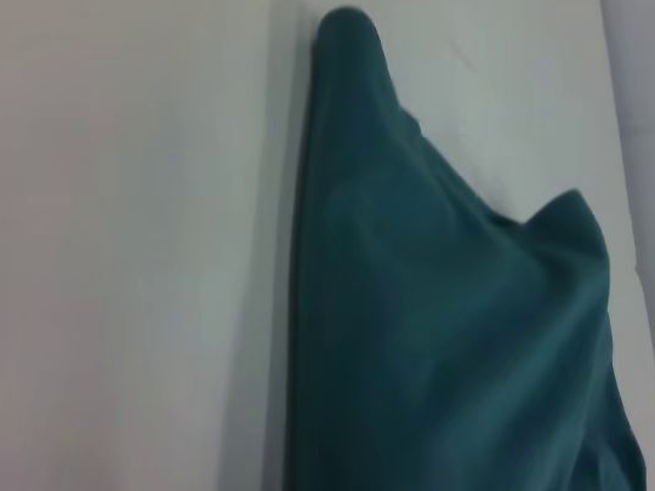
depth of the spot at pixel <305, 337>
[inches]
10.2
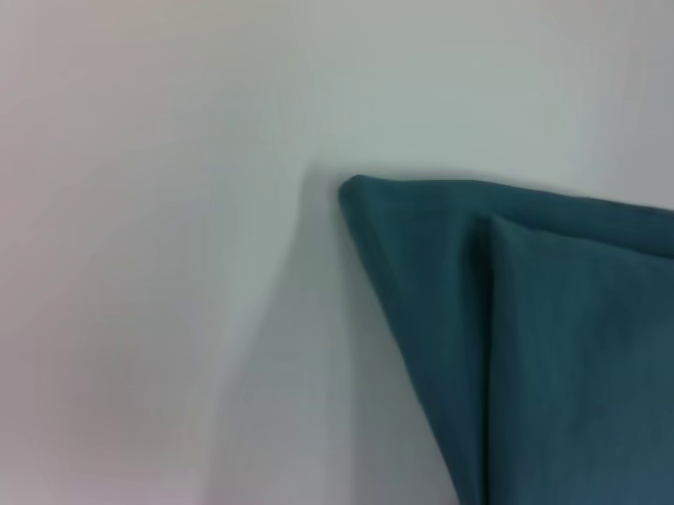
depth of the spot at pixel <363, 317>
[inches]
10.7
